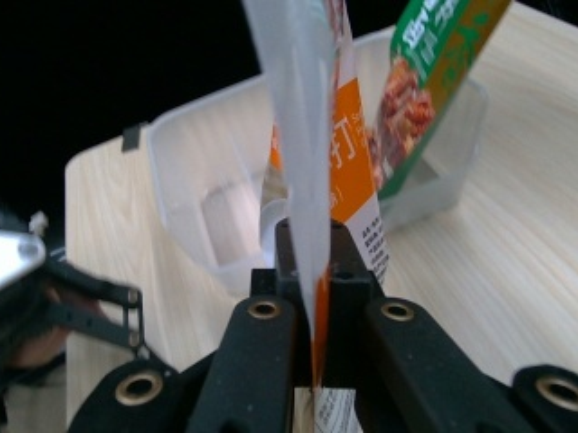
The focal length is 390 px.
Tell me which of the point at <230, 222> and the point at <326, 368> is more distant from the lens.
(a) the point at <230, 222>
(b) the point at <326, 368>
Answer: a
If I'm looking through this camera, how far away is the point at <224, 159>?
(a) 14.8 inches
(b) 20.7 inches
Answer: a
For this image, is the camera closer to the point at <423, 165> or not, when compared with the point at <111, 136>?
(a) No
(b) Yes
Answer: b
Estimate the real-world distance between the point at <326, 368> and the point at <423, 165>.
(a) 25.0 inches
(b) 12.5 inches
Answer: b
How far into the scene is the point at <546, 219>, counting from the camera?
(a) 12.2 inches
(b) 49.3 inches
(c) 24.5 inches
Answer: a
Please tell me the depth of the point at <158, 280> as seen from the camera.
(a) 8.8 inches
(b) 13.3 inches
Answer: b
